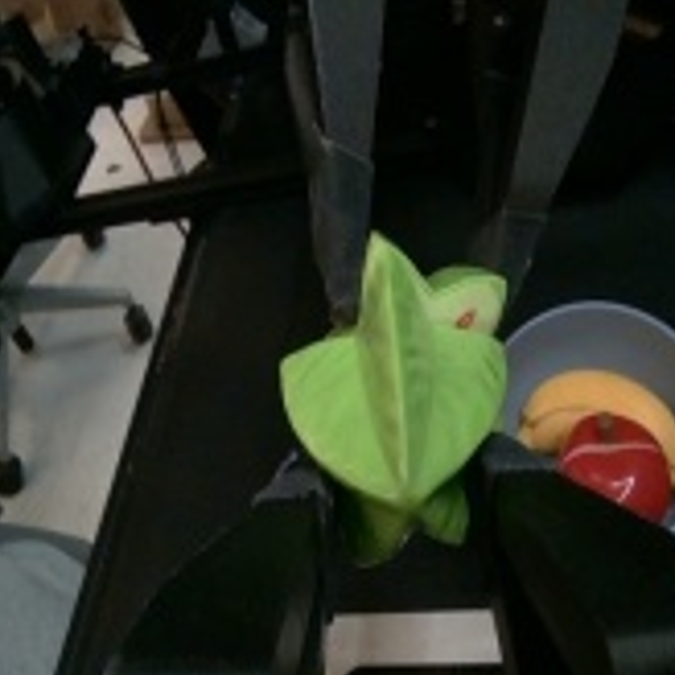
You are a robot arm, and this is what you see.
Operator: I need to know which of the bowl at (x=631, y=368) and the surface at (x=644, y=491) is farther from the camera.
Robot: The bowl at (x=631, y=368) is the farther one.
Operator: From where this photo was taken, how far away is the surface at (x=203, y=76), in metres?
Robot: I'd estimate 0.725 m.
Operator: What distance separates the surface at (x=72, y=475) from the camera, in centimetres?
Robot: It's about 159.7 cm away.
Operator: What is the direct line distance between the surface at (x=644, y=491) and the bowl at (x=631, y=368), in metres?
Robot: Roughly 0.074 m in a straight line.
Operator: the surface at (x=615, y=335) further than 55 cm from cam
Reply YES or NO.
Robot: NO
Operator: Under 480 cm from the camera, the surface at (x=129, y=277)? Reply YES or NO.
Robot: YES
